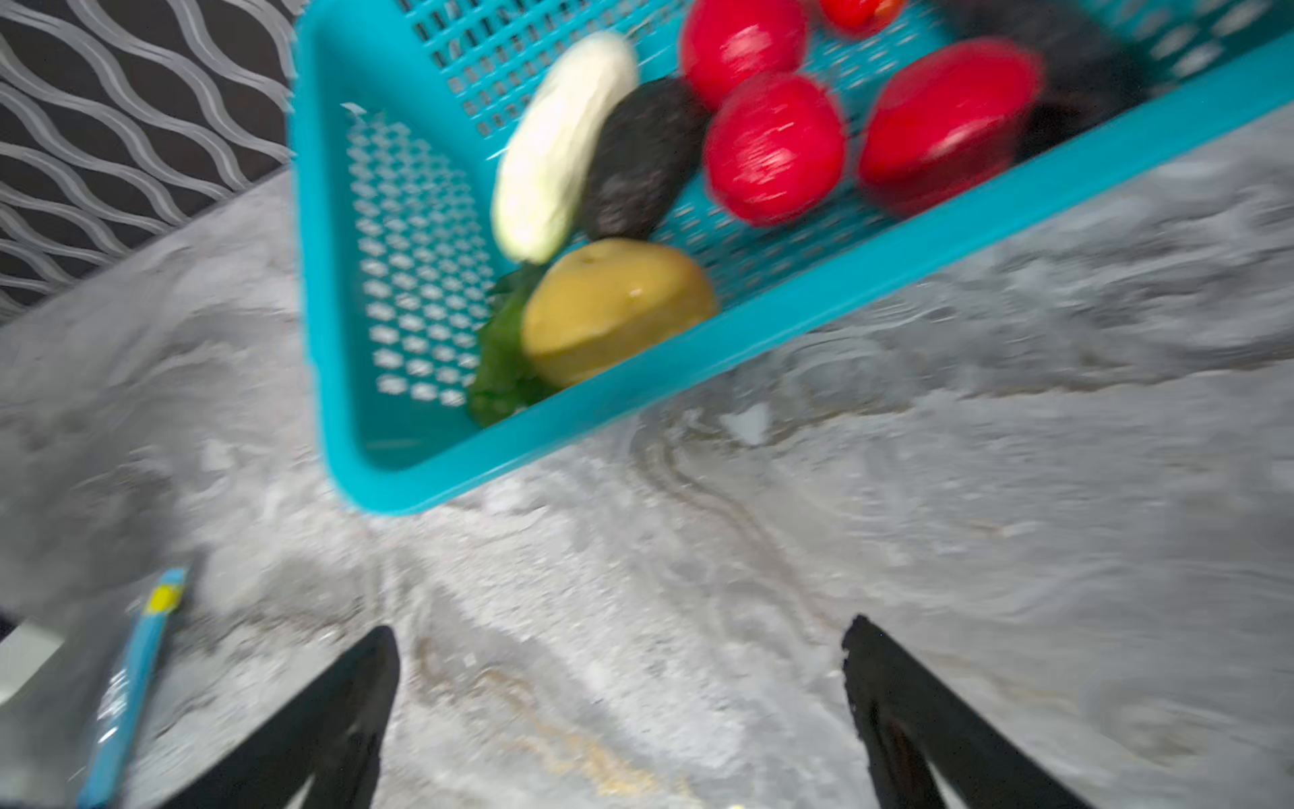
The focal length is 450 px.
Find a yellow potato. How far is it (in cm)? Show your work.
Location: (627, 293)
Edges: (522, 344), (692, 260)
Size in pixels = √((692 - 522)² + (344 - 260)²) = 190 px
True size ≈ 8.2 cm
Distance from the camera = focal length × true size / size in pixels = 450 × 8.2 / 190 = 19.4 cm
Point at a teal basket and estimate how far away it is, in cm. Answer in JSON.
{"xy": [420, 77], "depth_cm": 25.5}
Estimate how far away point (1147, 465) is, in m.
0.164
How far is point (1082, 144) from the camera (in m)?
0.099
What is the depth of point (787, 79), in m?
0.182
